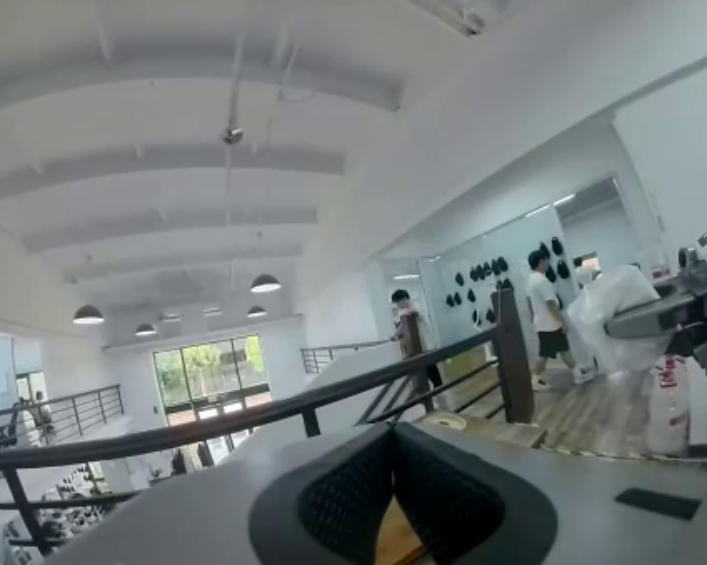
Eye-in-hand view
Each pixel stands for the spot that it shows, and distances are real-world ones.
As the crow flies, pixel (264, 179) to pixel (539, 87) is 3.66 meters.
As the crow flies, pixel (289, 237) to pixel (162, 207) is 2.68 meters.
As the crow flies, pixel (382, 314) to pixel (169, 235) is 4.21 meters.
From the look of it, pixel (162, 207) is 3.66 meters from the camera.
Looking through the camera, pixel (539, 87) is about 1.27 meters away.
